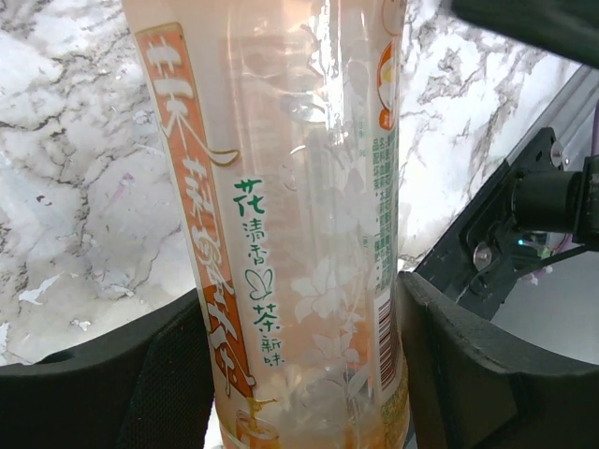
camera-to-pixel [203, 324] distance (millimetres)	113
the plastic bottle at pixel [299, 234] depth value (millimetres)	80
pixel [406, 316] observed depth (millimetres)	121
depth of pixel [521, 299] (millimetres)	447
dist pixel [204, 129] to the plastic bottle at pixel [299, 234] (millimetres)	26
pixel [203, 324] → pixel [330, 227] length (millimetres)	53
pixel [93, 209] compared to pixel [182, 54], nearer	pixel [182, 54]
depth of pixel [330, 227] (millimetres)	80
